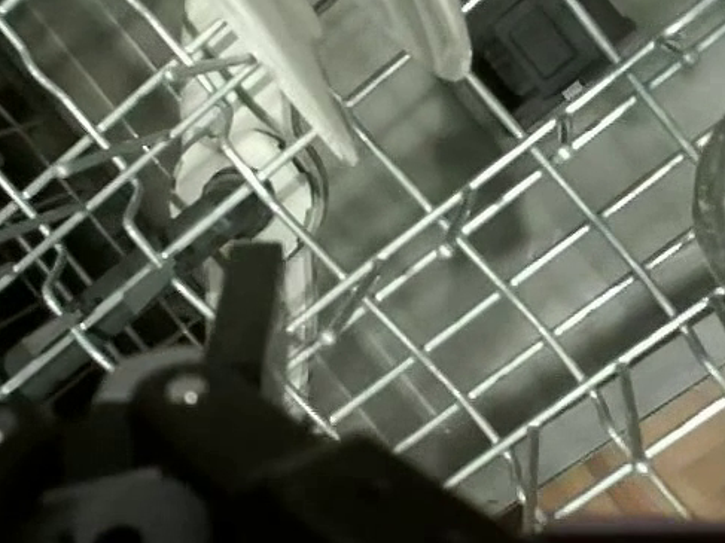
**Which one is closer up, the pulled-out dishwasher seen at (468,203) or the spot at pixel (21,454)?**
the spot at pixel (21,454)

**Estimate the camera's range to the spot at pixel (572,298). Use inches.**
15.6 in

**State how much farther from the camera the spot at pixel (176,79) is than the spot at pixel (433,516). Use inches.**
13.0 in

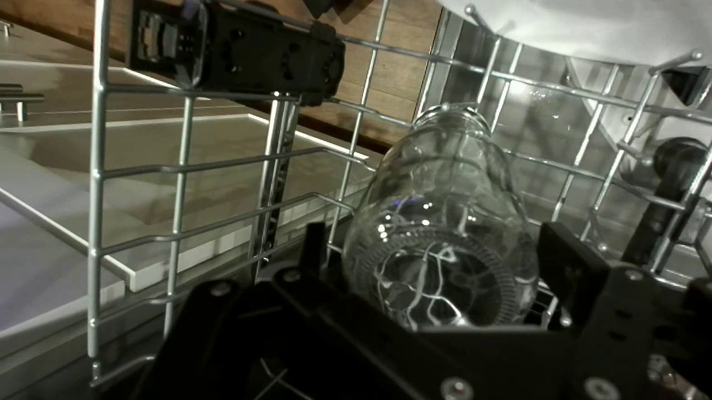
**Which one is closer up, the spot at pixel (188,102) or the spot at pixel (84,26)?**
the spot at pixel (188,102)

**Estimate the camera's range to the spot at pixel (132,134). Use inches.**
24.6 in

